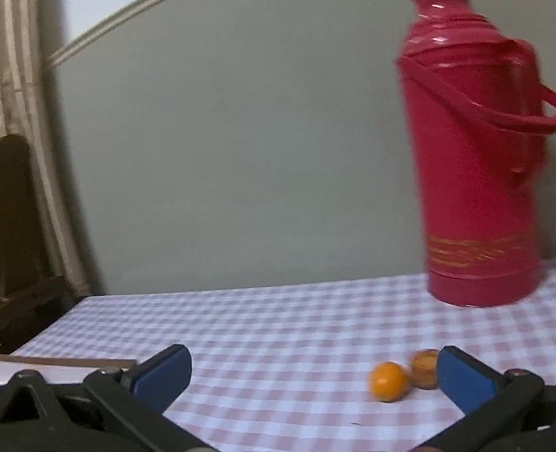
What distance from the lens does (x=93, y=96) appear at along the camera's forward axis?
2.256 feet

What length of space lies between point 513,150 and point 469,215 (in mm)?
85

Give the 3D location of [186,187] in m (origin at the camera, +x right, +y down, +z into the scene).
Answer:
(-0.160, -0.069, 0.651)

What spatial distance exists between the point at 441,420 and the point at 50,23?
3.503 feet

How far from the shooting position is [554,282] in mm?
372

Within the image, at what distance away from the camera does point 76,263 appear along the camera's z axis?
76.4cm

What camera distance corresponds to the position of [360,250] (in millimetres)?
565

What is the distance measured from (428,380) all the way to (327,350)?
126 mm

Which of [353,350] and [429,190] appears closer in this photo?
[353,350]

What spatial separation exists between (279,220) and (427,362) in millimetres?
367

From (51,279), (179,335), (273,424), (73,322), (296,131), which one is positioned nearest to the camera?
(273,424)

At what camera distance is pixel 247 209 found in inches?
24.30

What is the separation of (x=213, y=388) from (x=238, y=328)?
0.425 ft

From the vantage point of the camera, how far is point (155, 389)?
3.95 inches

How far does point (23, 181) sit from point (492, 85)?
861mm

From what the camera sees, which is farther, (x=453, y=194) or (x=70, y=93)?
(x=70, y=93)

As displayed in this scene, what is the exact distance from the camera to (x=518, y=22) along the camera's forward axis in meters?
0.399

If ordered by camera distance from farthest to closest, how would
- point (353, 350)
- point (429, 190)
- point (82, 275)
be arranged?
point (82, 275), point (429, 190), point (353, 350)

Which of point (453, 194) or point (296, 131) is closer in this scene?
point (453, 194)

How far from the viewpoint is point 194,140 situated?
62.4cm

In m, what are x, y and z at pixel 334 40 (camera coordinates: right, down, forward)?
(0.076, -0.271, 0.505)

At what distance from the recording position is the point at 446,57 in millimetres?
329

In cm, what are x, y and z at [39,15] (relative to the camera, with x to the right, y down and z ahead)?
(-60.3, -53.1, 70.0)
